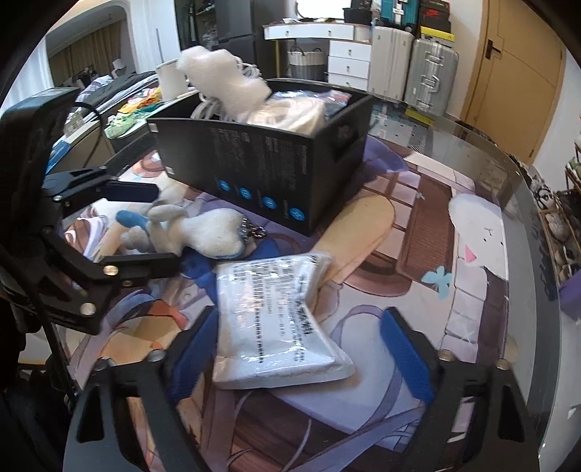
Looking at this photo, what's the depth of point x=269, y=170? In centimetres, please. ~12.4cm.
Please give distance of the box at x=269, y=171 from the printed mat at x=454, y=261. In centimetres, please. ~14.9cm.
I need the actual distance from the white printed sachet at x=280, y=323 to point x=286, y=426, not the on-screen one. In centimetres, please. ~5.6cm.
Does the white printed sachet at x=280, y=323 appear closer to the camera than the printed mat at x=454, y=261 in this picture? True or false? True.
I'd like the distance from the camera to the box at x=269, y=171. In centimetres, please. ~12.4cm.
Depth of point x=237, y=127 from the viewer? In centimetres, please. ~10.9cm.
